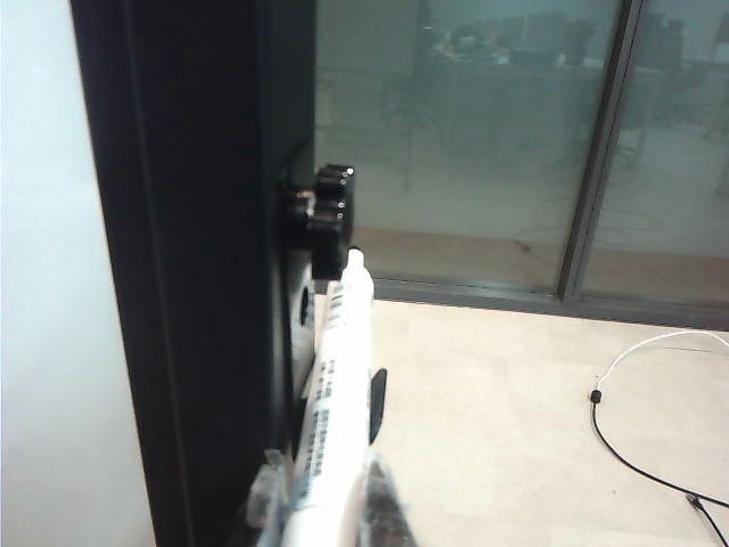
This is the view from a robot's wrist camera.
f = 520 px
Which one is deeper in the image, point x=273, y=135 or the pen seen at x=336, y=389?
the pen seen at x=336, y=389
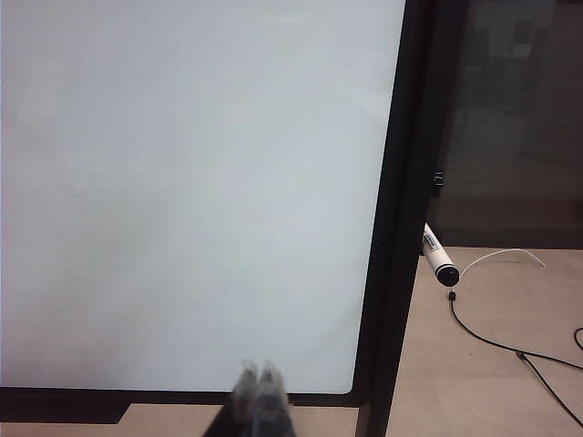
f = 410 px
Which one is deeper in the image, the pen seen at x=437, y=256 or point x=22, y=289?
point x=22, y=289
